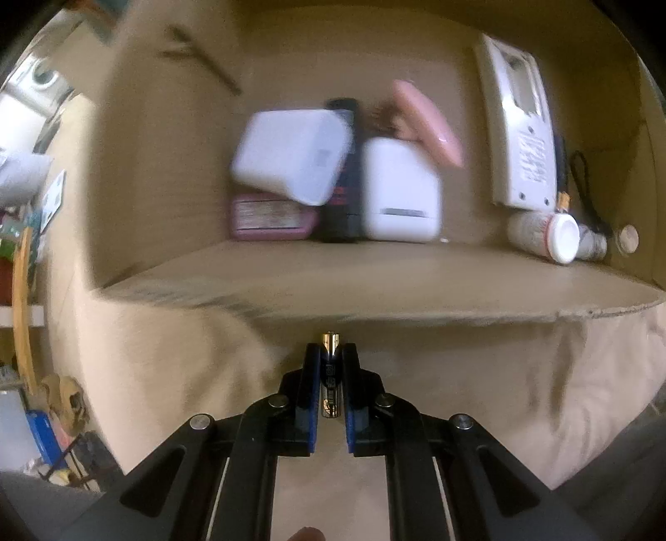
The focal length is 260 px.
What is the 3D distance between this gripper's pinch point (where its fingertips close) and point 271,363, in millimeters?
31

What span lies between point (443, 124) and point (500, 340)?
11.7 centimetres

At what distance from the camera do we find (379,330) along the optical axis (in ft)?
0.397

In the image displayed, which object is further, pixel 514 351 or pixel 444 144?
pixel 514 351

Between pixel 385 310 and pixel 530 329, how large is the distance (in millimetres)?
131

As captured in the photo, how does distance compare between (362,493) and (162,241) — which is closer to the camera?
(162,241)

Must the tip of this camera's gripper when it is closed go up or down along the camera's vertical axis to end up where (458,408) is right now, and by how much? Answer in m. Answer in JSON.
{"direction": "down", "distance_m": 0.035}

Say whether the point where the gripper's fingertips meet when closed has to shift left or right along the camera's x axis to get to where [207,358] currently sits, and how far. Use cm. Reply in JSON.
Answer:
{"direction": "left", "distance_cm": 6.4}

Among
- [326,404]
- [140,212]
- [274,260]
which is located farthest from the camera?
[326,404]

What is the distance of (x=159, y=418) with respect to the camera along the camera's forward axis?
0.118 metres

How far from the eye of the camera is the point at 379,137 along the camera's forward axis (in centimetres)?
10.4

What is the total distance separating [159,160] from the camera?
6.8cm

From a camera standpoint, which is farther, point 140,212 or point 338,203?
point 338,203

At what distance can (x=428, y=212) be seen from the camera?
0.108 meters

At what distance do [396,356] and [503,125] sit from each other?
0.139 m

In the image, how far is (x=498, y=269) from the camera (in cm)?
8.3

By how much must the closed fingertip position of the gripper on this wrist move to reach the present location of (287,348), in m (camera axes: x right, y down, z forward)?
(-0.021, -0.003, -0.010)

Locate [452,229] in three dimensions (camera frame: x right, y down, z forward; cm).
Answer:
(6.4, -2.8, 12.1)

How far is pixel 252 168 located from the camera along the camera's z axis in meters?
0.095

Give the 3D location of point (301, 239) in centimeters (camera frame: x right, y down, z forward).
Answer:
(-1.3, -2.1, 11.9)

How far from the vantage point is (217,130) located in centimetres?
10.3

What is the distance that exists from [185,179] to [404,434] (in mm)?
119

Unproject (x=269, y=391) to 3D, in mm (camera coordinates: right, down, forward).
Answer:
(-30, 54, 119)

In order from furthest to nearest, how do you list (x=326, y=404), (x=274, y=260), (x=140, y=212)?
(x=326, y=404)
(x=274, y=260)
(x=140, y=212)

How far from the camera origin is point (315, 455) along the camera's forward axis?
11.7 cm

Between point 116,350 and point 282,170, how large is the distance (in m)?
0.155

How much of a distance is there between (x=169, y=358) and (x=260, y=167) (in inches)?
4.46
